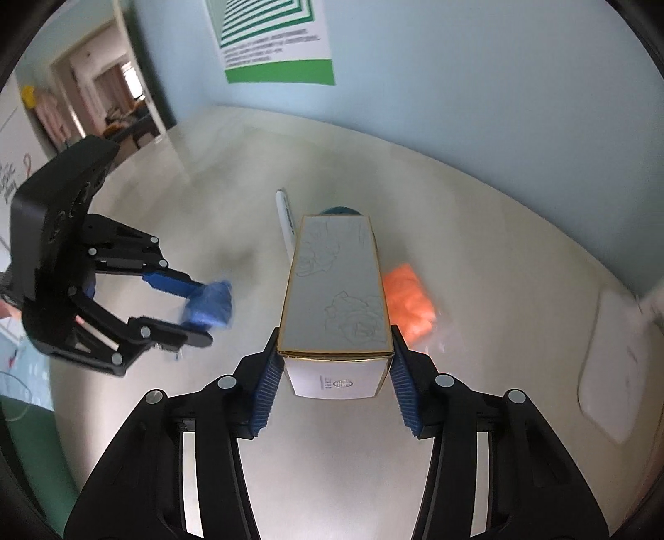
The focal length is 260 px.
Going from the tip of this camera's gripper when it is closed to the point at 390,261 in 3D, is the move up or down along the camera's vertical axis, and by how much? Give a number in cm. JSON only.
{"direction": "up", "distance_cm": 4.8}

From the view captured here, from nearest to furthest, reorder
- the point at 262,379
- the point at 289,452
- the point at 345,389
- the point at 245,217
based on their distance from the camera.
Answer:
the point at 262,379 → the point at 345,389 → the point at 289,452 → the point at 245,217

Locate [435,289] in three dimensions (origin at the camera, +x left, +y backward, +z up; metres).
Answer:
(-0.097, -0.230, -0.016)

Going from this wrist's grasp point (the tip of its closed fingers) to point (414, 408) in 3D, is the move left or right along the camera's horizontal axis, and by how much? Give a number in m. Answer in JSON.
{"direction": "right", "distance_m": 0.025}

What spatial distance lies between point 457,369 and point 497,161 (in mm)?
257

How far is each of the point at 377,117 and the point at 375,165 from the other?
0.10 meters

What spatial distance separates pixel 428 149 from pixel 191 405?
0.40m

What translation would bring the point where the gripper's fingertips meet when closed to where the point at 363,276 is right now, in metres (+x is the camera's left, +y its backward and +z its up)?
(-0.014, -0.002, 0.034)

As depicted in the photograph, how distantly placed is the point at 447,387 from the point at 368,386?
0.175 ft

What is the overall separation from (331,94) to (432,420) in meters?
0.48

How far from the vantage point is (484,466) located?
134 millimetres

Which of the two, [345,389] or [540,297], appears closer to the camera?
[345,389]

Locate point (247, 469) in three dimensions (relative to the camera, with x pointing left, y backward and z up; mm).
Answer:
(73, -158, -166)

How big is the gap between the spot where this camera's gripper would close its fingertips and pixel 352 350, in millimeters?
28

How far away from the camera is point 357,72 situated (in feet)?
1.00

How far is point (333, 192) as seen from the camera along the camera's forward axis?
0.31 metres

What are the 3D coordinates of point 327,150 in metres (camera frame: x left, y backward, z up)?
(0.010, -0.372, 0.193)

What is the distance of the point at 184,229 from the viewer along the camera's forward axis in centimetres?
31.9

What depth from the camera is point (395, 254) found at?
0.26 meters

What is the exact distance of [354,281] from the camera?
129 mm

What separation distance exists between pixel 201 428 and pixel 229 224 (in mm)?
291

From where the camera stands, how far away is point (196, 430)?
5.4cm

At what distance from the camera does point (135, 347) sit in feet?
0.43

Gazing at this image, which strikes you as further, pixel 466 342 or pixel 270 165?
pixel 270 165

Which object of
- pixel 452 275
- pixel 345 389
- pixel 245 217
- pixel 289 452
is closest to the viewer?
pixel 345 389

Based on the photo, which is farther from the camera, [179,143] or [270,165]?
[179,143]

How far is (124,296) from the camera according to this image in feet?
0.88
